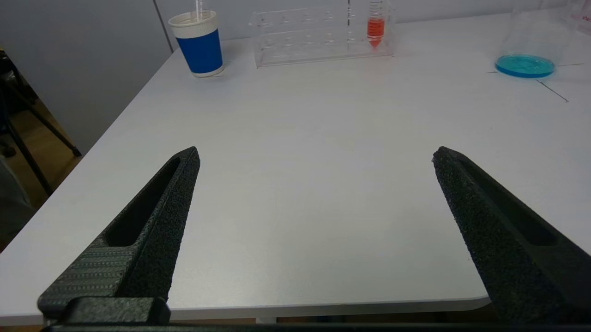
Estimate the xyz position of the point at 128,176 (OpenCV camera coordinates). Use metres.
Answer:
(-0.188, 0.015, 0.338)

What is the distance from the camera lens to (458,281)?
0.209 metres

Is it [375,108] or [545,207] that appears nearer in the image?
[545,207]

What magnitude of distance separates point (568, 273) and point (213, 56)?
534 mm

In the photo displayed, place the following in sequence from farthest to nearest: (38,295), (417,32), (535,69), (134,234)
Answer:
(417,32) → (535,69) → (38,295) → (134,234)

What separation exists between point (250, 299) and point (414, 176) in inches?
7.38

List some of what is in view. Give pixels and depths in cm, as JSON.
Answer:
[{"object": "white table", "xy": [295, 193], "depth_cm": 28.9}]

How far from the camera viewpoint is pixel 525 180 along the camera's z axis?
0.894 feet

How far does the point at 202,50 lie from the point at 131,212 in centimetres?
47.2

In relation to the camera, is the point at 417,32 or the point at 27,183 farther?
the point at 27,183

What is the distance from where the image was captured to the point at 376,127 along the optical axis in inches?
14.12

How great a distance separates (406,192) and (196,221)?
0.197 meters

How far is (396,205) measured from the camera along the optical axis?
26.5cm

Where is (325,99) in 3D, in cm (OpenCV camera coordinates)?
(4.7, -9.2, 42.5)

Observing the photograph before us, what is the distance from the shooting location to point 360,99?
0.413m

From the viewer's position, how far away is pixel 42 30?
26.97 inches

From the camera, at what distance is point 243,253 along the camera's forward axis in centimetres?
24.4

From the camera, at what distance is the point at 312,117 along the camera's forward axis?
392 mm
